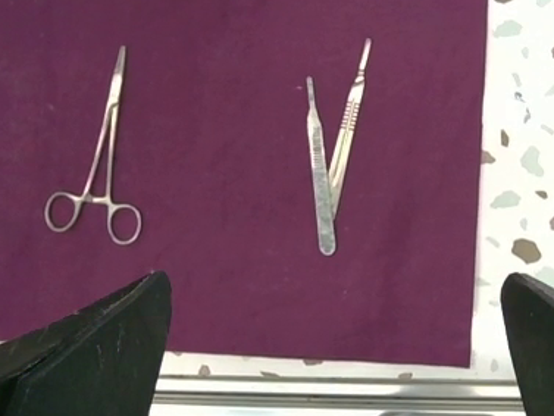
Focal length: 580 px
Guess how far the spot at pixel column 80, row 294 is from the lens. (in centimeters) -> approx. 43.4 centimeters
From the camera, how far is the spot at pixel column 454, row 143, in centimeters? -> approx. 39.2 centimeters
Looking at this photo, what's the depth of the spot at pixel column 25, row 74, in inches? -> approx. 17.4 inches
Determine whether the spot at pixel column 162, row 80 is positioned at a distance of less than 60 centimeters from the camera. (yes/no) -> yes
